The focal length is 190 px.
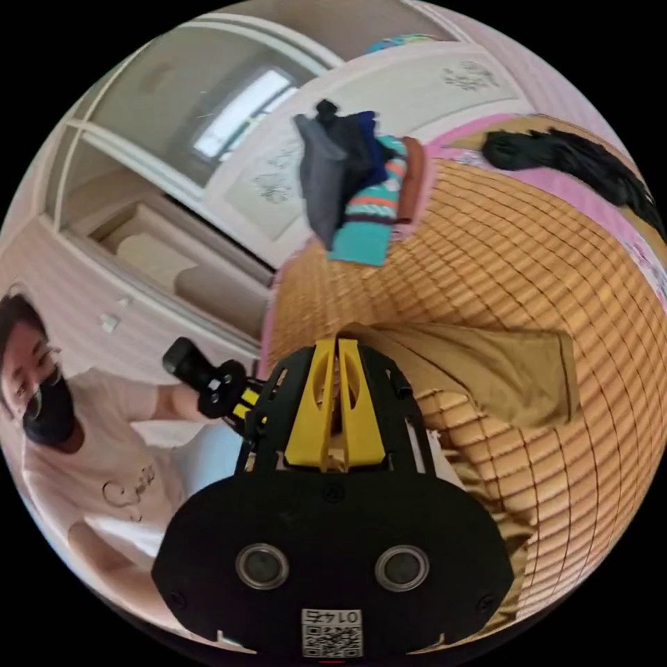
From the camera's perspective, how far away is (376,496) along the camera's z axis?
0.139ft

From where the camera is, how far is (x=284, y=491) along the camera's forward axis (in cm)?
4.3

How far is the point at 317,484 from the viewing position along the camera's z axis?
1.79 inches

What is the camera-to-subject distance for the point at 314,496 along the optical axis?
43 mm

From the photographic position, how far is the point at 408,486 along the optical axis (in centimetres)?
4.4

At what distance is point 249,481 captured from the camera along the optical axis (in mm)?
45

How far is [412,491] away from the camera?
0.042m
